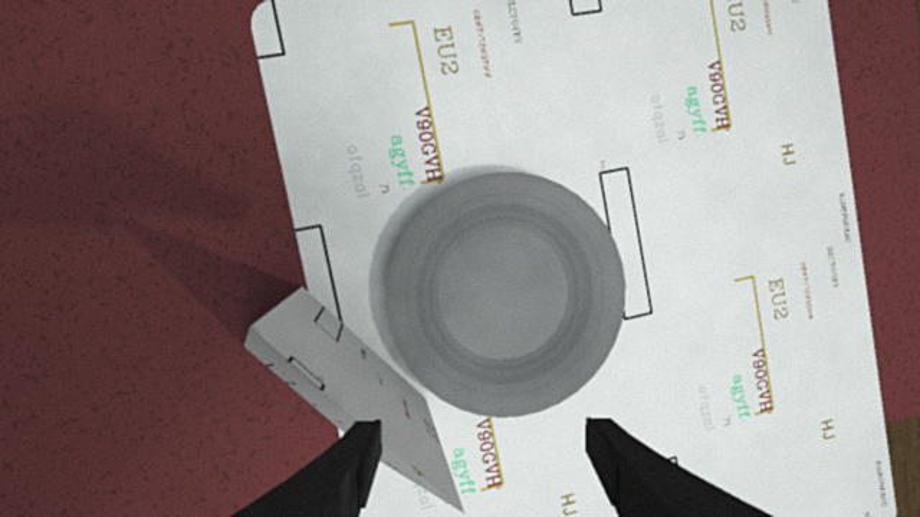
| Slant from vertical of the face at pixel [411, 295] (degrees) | 62 |
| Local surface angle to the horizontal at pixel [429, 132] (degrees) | 0 |
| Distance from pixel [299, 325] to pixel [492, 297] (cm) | 15.6 |
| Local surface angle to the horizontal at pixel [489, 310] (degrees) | 0 |
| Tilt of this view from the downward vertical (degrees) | 10 |
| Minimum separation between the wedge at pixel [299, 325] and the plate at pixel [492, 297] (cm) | 0.8 |
